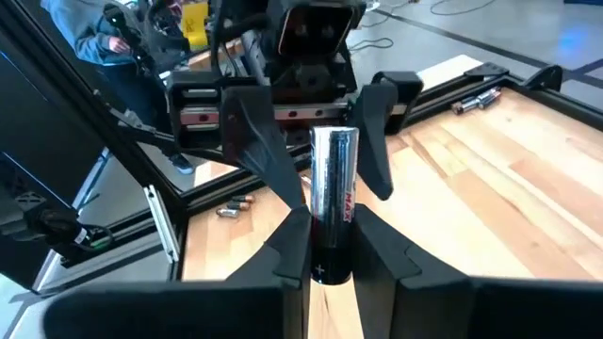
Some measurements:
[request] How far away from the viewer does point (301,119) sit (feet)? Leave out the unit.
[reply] 0.7
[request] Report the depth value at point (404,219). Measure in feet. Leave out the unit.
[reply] 1.5
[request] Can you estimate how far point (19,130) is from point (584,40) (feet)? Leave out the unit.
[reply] 14.2
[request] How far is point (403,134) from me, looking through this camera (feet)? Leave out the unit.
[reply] 2.0
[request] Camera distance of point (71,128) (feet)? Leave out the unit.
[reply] 9.9
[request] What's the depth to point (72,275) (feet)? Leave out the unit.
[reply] 6.6
